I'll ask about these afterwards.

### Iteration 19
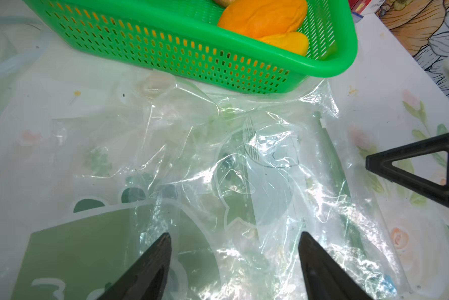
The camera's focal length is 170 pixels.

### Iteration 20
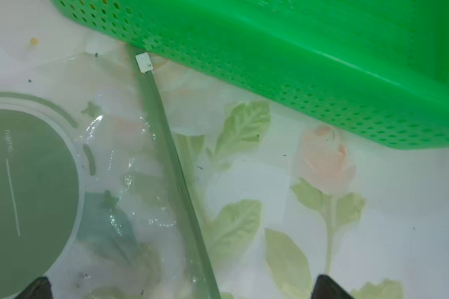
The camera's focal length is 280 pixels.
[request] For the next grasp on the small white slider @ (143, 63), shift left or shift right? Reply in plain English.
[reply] I'd say left.
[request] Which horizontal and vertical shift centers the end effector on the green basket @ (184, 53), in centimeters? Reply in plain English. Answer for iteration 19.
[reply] Slide 5.8 centimeters to the left and 9.0 centimeters up.
